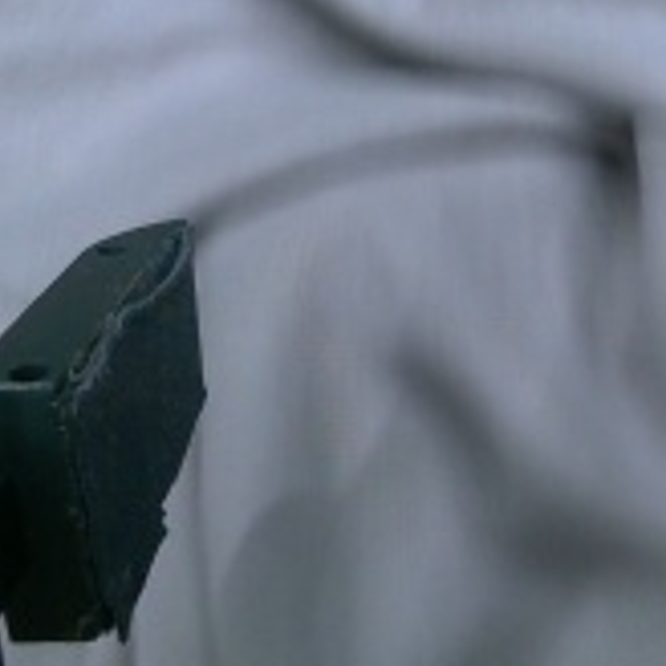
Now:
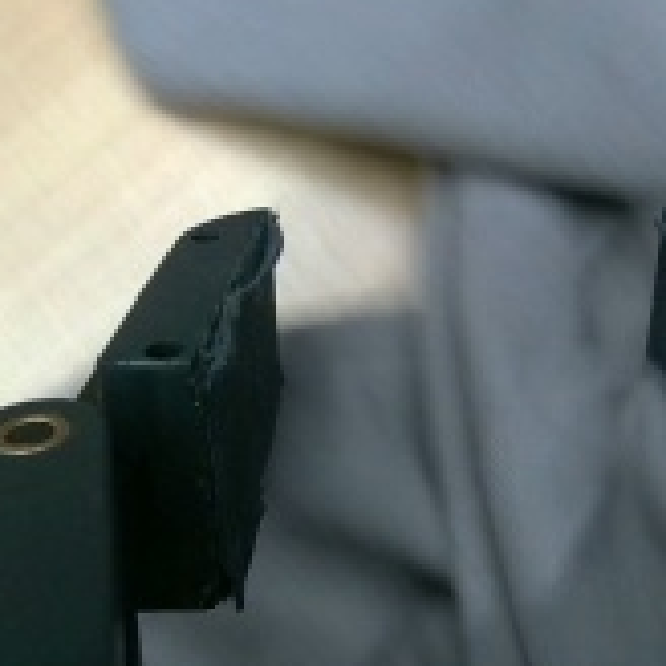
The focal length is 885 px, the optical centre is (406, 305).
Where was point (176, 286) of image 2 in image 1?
on the gripper
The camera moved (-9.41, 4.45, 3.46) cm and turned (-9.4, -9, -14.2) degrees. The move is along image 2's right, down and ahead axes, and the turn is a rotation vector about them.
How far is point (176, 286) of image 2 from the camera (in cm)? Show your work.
Same point in image 1: it moves with the camera, so can't triangulate
Estimated depth ≈ 8.7 cm
